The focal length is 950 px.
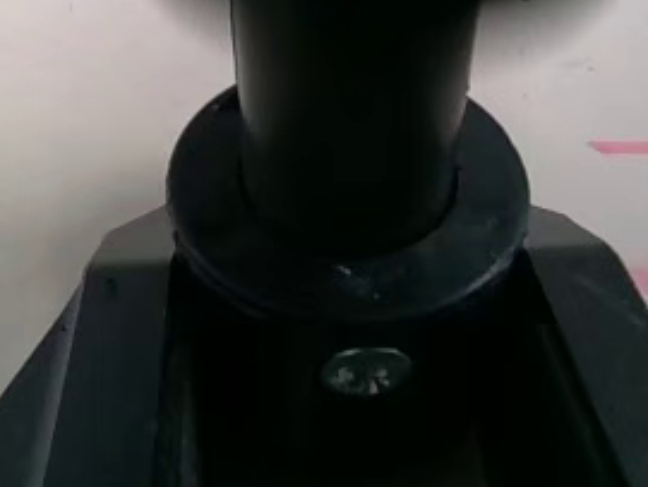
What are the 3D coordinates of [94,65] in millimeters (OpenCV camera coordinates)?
(-30, -23, 121)

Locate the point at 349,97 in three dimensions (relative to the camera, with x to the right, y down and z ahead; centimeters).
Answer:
(0.1, -1.0, 6.2)

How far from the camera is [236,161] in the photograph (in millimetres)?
77

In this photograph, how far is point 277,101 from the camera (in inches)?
2.52

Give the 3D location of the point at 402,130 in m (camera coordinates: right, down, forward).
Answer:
(0.005, -0.008, 0.065)

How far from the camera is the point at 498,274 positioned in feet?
0.239

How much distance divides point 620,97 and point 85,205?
0.230 ft

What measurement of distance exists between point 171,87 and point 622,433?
0.075 metres

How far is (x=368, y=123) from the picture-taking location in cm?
6.4

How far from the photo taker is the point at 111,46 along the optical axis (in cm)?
12.3

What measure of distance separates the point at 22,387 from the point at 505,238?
0.038m

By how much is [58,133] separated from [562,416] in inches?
2.81

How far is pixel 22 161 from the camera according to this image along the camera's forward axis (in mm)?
110

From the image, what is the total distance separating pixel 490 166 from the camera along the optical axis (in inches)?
3.10

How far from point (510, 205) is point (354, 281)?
15mm

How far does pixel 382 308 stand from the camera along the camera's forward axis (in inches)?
2.75

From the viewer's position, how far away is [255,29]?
0.061 m
